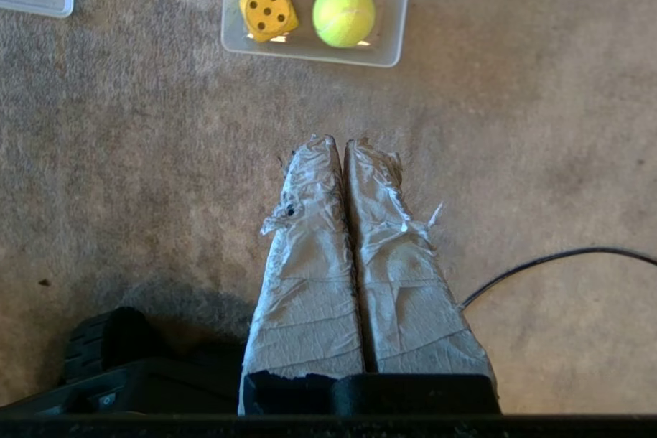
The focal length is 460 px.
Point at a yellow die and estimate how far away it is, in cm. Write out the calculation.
Pixel: (268, 11)
Endpoints: (244, 21), (290, 2)
Apparent span = sqrt((290 - 244)^2 + (21 - 2)^2) = 50 px
True span: about 5.2 cm
Depth = focal length * true span / apparent span = 460 * 5.2 / 50 = 47.8 cm
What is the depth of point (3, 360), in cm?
68.4
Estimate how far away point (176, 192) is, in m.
0.600
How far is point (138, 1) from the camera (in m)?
0.532
